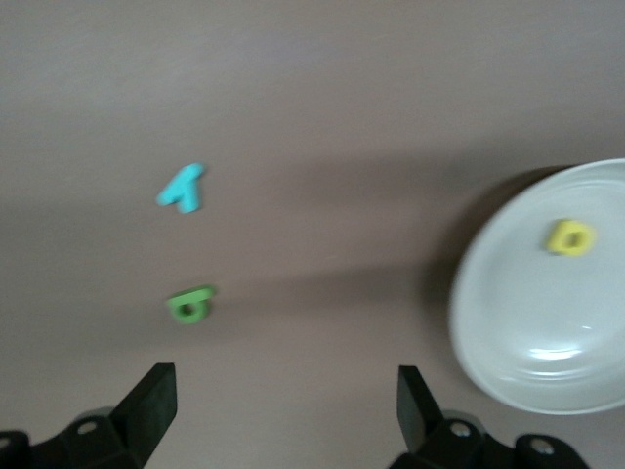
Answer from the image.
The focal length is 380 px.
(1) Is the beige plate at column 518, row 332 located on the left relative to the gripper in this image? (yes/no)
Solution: no
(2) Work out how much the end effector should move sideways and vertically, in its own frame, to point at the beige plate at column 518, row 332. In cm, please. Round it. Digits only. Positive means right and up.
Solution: 17, -3
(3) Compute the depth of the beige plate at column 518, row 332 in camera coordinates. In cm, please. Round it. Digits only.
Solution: 29
